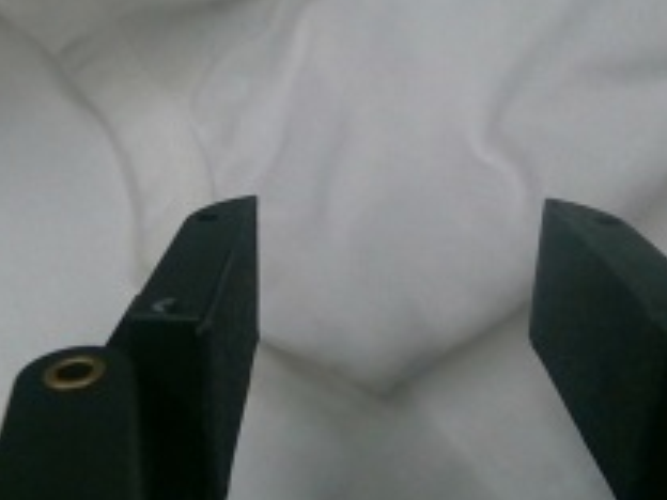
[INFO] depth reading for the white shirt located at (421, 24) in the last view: 0.183 metres.
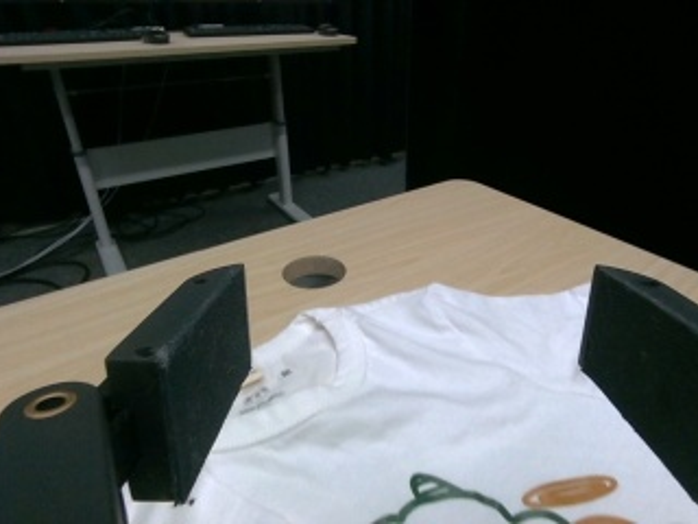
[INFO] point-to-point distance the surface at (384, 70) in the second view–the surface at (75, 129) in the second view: 1.480 metres.
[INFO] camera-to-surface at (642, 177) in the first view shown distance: 0.138 metres.
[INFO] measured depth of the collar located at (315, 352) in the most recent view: 0.289 metres.
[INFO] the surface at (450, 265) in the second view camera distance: 0.381 metres.
